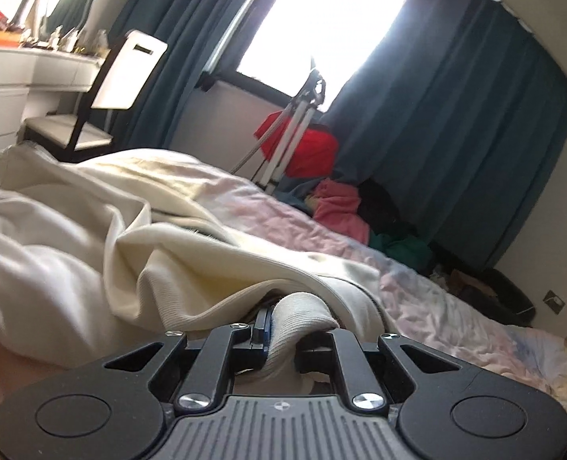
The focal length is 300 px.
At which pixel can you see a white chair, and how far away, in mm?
(120,82), 1036 mm

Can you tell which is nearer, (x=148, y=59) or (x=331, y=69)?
(x=148, y=59)

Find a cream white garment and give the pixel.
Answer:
[92, 221]

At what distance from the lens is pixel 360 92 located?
1482 mm

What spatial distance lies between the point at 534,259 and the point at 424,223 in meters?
0.80

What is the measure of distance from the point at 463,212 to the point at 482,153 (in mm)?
391

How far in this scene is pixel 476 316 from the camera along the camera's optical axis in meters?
0.77

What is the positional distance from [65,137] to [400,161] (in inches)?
68.56

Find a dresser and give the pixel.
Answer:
(8, 82)

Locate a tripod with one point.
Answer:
(292, 134)

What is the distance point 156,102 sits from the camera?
1.53 metres

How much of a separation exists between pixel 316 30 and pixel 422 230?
1.40 meters

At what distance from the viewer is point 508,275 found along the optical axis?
4.906 feet

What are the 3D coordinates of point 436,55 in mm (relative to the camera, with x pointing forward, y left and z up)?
(1342, -888, 1028)

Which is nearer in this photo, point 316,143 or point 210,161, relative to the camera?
point 316,143

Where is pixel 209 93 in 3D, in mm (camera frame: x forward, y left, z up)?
(1620, 445, 830)

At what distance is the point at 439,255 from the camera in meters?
1.68

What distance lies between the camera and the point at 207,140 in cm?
170.6

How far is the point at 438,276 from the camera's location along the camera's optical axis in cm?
134.6

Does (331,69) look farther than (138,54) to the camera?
Yes

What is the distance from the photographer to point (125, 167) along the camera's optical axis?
0.47m
